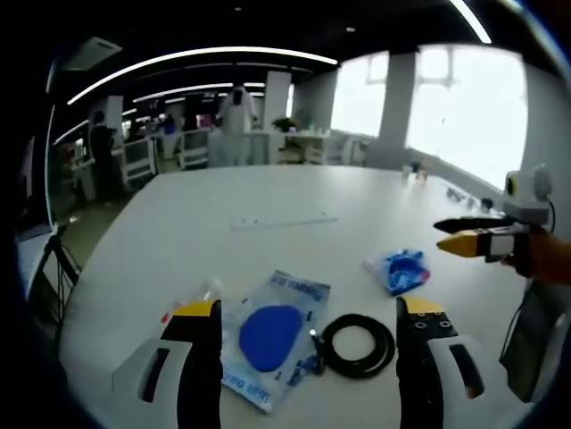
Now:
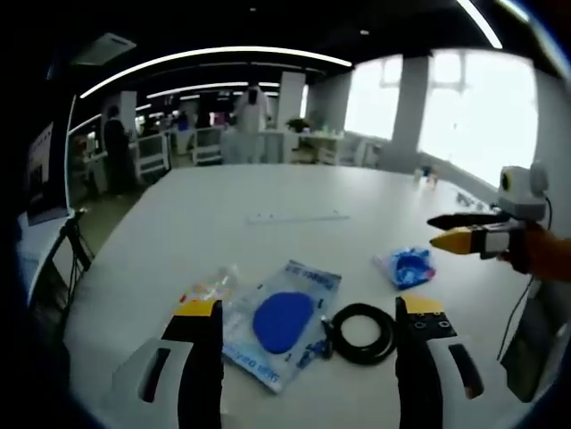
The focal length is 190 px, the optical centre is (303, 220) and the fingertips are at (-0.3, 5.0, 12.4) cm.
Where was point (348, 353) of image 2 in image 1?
[340, 367]
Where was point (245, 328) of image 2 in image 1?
[231, 346]
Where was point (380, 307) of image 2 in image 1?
[373, 316]
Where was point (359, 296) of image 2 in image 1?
[351, 305]
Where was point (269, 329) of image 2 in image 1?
[257, 346]
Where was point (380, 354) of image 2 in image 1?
[374, 367]
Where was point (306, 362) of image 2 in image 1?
[297, 380]
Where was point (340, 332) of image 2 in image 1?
[331, 347]
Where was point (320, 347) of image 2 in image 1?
[311, 363]
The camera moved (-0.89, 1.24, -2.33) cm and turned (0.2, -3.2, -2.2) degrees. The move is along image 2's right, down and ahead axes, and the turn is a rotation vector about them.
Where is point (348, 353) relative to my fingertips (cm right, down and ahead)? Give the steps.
In image 1: (340, 367)
Lens distortion: too large to triangulate
Depth by eye ~ 20.7 cm
Right of the camera ~ 6.0 cm
Down from the camera ~ 18.0 cm
From the fingertips = (right, down, depth) - fingertips = (6.0, 18.0, 20.7) - (-0.3, 5.0, 12.4) = (6.3, 13.0, 8.3) cm
Between the fingers? no
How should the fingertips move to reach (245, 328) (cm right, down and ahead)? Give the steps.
In image 1: (231, 346)
Lens distortion: too large to triangulate
Depth by eye ~ 22.3 cm
Right of the camera ~ -8.0 cm
Down from the camera ~ 14.9 cm
From the fingertips = (right, down, depth) - fingertips = (-8.0, 14.9, 22.3) - (-0.3, 5.0, 12.4) = (-7.7, 9.9, 9.9) cm
Between the fingers? no
